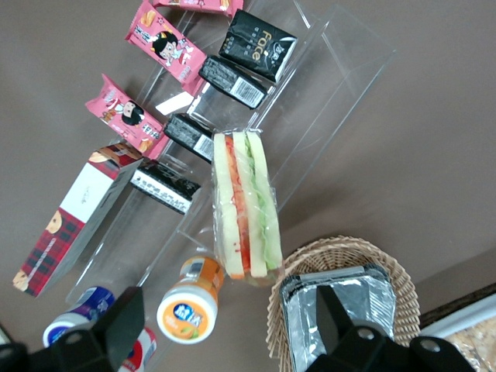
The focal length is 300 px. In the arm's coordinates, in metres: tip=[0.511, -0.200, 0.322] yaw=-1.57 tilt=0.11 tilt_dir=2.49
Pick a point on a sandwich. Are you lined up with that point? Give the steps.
Sandwich: at (246, 224)
Where the gripper would land: (248, 224)
Offset right in the image ≈ -0.001 m
Offset up in the image ≈ 0.000 m
Image right, in the arm's axes = (cos(yaw), sin(yaw)) = (cos(-1.57), sin(-1.57)) = (0.001, -1.000)
Image up, in the arm's axes = (-sin(yaw), cos(yaw)) = (1.000, 0.001)
Move = offset right * image right + offset up * image up = -0.001 * (0.001, -1.000) + 0.000 * (1.000, 0.001) = (0.000, 0.001) m
Goal = tip + move = (0.511, -0.200) + (0.000, 0.001) = (0.511, -0.199) m
Length of the move = sqrt(0.000^2 + 0.001^2) = 0.001 m
Lined up (within 0.02 m)? 0.001 < 0.02, so yes
